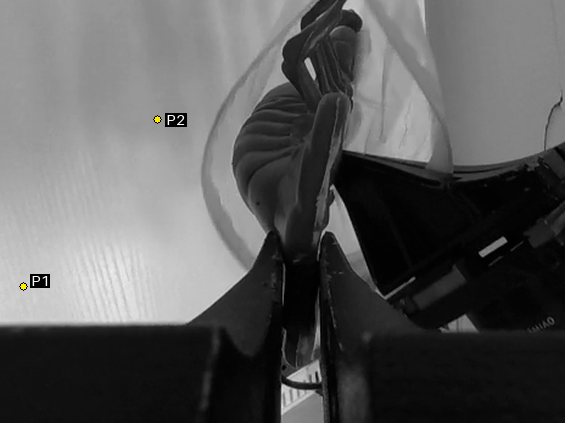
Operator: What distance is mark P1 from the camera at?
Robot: 37.9cm
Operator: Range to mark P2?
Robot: 42.6cm
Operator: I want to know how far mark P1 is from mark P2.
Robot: 17.2cm
